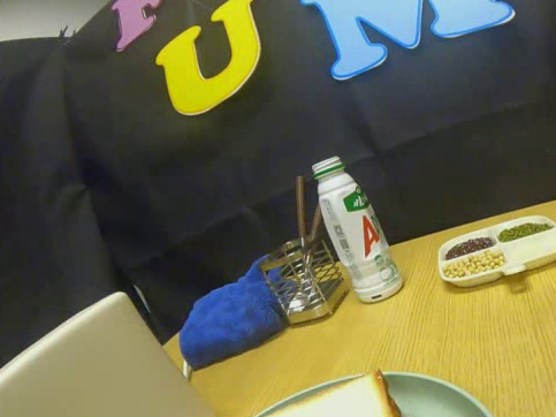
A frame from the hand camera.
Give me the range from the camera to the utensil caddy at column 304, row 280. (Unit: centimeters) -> Approximately 49.8 cm.
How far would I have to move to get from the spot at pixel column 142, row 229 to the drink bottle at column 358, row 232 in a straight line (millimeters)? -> Around 754 mm, point to point.
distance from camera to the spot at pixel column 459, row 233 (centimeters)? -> It's 57.4 cm away.
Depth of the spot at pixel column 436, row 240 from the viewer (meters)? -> It's roughly 0.589 m from the lens.
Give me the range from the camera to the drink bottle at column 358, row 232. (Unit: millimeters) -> I'd say 442 mm.
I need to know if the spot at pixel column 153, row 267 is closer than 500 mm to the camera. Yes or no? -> No.
